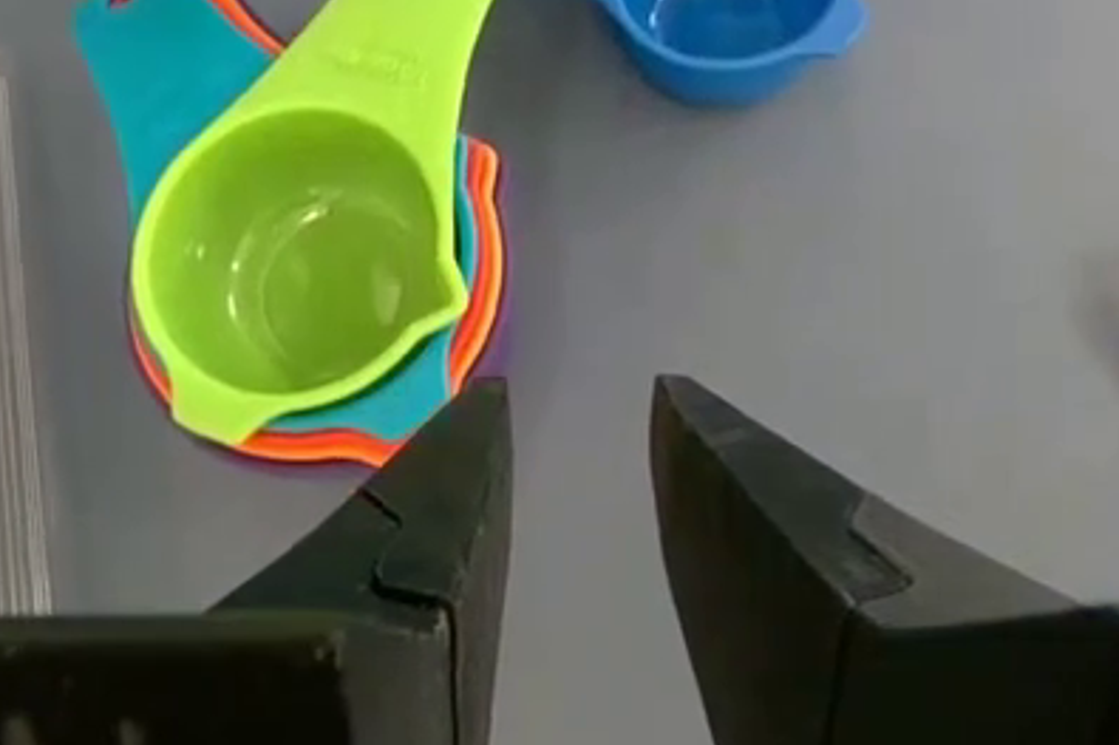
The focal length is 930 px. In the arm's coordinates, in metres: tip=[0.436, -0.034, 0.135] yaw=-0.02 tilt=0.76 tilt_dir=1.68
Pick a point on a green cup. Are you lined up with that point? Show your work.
Green cup: pixel (307, 219)
Spot straight below the gripper: (614, 544)
Offset right in the image ≈ -0.064 m
Offset up in the image ≈ 0.063 m
Image right, in the arm's axes = (cos(yaw), sin(yaw)) = (cos(-0.02), sin(-0.02)) = (1.000, -0.020)
Image up, in the arm's axes = (-sin(yaw), cos(yaw)) = (0.020, 1.000)
Move = offset right × image right + offset up × image up = -0.064 × (1.000, -0.020) + 0.063 × (0.020, 1.000) = (-0.063, 0.064) m
Target = tip + move = (0.436, -0.034) + (-0.063, 0.064) = (0.373, 0.030) m
Distance to move = √((-0.063)² + 0.064²) = 0.090 m
Lined up (within 0.02 m)? 0.090 ≥ 0.02, so no
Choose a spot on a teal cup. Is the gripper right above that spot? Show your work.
Teal cup: pixel (151, 63)
Spot straight below the gripper: (614, 544)
Offset right in the image ≈ -0.100 m
Offset up in the image ≈ 0.098 m
Image right, in the arm's axes = (cos(yaw), sin(yaw)) = (cos(-0.02), sin(-0.02)) = (1.000, -0.020)
Image up, in the arm's axes = (-sin(yaw), cos(yaw)) = (0.020, 1.000)
Move = offset right × image right + offset up × image up = -0.100 × (1.000, -0.020) + 0.098 × (0.020, 1.000) = (-0.098, 0.100) m
Target = tip + move = (0.436, -0.034) + (-0.098, 0.100) = (0.338, 0.066) m
Distance to move = √((-0.098)² + 0.100²) = 0.140 m
Lined up (within 0.02 m)? 0.140 ≥ 0.02, so no
